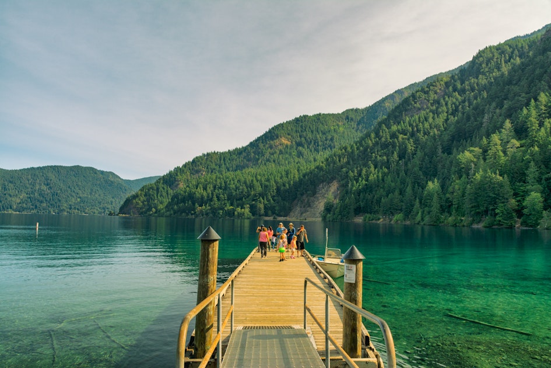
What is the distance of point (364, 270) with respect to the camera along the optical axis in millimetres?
27062

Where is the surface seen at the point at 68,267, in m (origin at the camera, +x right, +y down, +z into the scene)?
(-18.45, 7.40, 29.62)

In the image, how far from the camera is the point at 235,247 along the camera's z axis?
149 feet

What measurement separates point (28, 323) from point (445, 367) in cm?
1666

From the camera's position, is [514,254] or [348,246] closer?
[514,254]

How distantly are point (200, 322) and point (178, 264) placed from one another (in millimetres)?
24876

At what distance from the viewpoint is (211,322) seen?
27.6ft

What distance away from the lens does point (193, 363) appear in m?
7.75

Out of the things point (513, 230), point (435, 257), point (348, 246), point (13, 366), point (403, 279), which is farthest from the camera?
point (513, 230)

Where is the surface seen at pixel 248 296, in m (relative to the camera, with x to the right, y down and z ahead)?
(-1.12, 4.59, 13.60)

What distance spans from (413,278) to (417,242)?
2954cm

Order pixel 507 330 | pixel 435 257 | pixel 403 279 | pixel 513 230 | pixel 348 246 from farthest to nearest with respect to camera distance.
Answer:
pixel 513 230 > pixel 348 246 > pixel 435 257 > pixel 403 279 > pixel 507 330

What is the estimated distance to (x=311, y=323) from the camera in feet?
34.2

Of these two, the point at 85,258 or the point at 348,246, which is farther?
the point at 348,246

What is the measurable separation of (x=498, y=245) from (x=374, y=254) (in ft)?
68.7

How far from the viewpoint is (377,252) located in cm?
3950

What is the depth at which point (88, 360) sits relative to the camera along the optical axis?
11000 millimetres

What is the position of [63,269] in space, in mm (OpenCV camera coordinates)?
(-18077, 7276, 28312)

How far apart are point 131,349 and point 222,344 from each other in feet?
18.9

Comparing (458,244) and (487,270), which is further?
(458,244)

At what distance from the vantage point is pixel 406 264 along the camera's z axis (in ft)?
101

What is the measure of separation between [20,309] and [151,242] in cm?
3811

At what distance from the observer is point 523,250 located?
132ft
